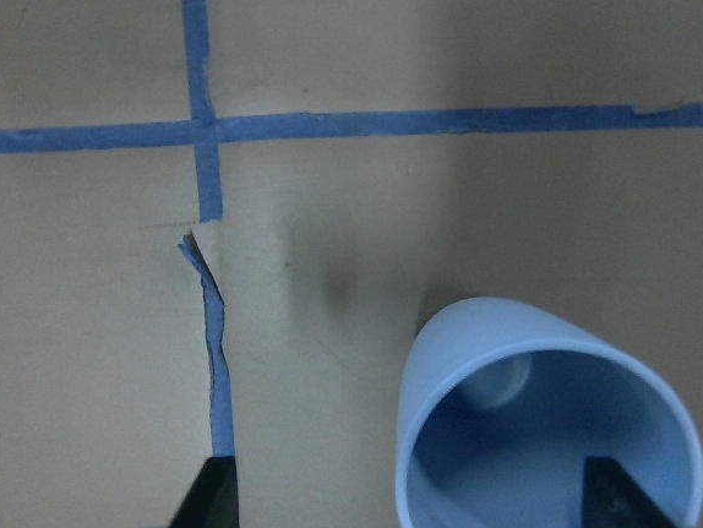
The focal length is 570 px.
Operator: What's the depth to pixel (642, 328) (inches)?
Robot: Roughly 9.4 inches.
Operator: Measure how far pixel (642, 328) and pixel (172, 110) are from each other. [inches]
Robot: Roughly 8.5 inches.
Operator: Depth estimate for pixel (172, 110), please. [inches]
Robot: Roughly 9.1 inches.
